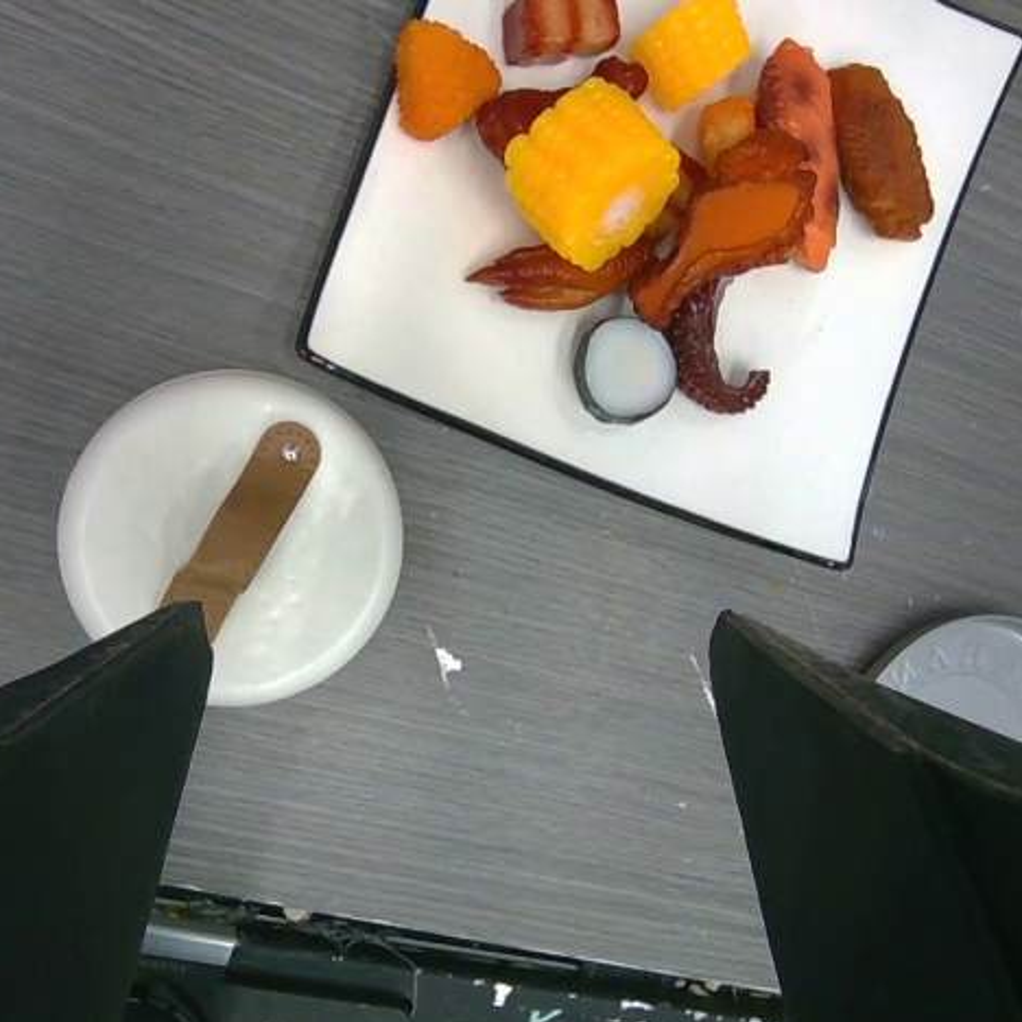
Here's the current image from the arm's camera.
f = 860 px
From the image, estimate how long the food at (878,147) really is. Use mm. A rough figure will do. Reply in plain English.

The overall length of the food at (878,147) works out to 64 millimetres.

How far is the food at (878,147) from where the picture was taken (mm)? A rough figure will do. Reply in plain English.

The range from the camera to the food at (878,147) is 303 millimetres.

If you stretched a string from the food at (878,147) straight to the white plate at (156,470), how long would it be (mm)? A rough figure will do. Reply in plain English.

The food at (878,147) and the white plate at (156,470) sit about 272 millimetres from each other.

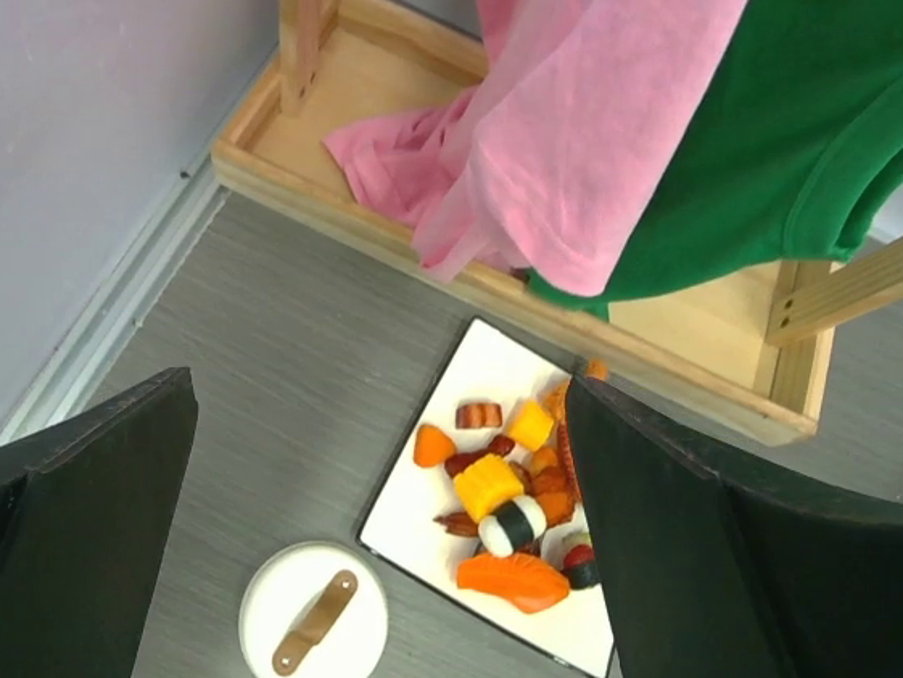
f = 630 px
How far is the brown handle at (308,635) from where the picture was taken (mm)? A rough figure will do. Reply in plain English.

The range from the camera to the brown handle at (308,635) is 429 millimetres.

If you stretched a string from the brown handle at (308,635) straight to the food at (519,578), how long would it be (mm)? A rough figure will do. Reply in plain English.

The brown handle at (308,635) and the food at (519,578) sit about 154 millimetres from each other.

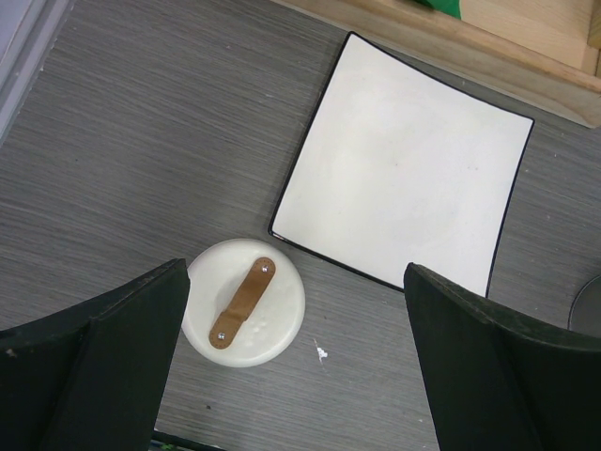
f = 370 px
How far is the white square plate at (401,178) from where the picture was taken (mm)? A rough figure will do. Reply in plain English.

The range from the camera to the white square plate at (401,178) is 353 millimetres.

